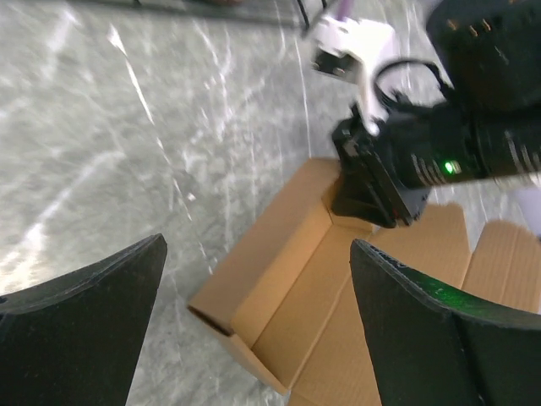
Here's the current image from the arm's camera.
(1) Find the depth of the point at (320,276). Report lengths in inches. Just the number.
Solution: 12.7
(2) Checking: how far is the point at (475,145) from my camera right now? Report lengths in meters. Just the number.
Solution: 0.200
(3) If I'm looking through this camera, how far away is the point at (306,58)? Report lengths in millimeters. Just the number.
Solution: 422
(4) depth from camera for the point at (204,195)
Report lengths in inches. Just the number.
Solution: 12.2
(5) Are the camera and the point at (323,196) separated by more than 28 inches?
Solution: no
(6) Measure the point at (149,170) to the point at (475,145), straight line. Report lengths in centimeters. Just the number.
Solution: 24.8
